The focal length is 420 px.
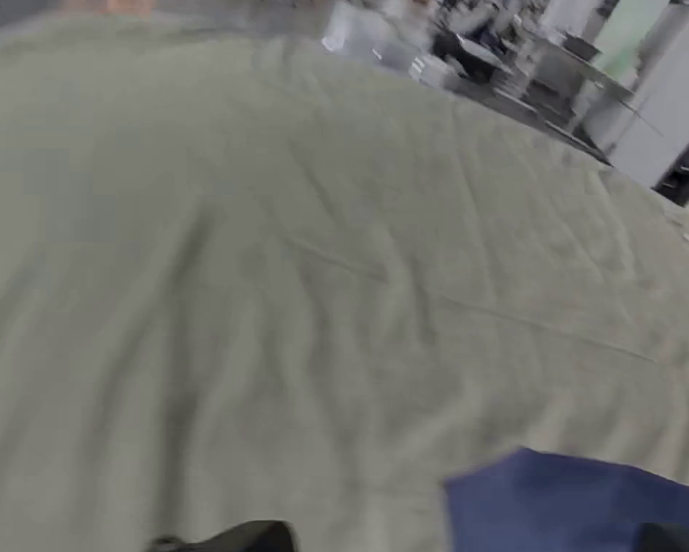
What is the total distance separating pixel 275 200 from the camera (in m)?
0.37

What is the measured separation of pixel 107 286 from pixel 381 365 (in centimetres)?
18.8

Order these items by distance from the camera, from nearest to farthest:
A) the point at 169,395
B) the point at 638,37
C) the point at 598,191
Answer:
the point at 169,395 → the point at 598,191 → the point at 638,37

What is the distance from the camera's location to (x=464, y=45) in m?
3.48

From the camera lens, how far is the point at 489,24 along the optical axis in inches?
137.17

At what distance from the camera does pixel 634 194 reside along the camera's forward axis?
839mm

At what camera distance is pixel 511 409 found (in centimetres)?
25.8

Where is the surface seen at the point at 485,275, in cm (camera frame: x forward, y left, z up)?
(37.1, -13.0, 0.2)

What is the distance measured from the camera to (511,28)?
11.784ft

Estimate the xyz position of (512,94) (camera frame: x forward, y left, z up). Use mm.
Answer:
(3648, -1521, 1840)

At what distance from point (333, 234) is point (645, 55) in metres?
4.25

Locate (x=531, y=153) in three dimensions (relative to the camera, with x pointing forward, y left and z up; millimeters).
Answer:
(744, -351, 252)

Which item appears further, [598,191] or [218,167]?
[598,191]

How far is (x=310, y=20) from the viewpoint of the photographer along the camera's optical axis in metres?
3.94

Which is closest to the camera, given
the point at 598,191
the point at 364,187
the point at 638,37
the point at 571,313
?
the point at 571,313

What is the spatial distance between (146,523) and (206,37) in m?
0.86

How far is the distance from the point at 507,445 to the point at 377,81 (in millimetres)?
734

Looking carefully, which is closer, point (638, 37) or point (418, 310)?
point (418, 310)

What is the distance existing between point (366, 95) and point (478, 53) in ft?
11.66

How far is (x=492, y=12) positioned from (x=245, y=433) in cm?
426.7

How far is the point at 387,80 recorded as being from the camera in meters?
0.81

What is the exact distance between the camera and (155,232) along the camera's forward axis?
0.30m

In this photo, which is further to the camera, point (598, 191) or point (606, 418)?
point (598, 191)
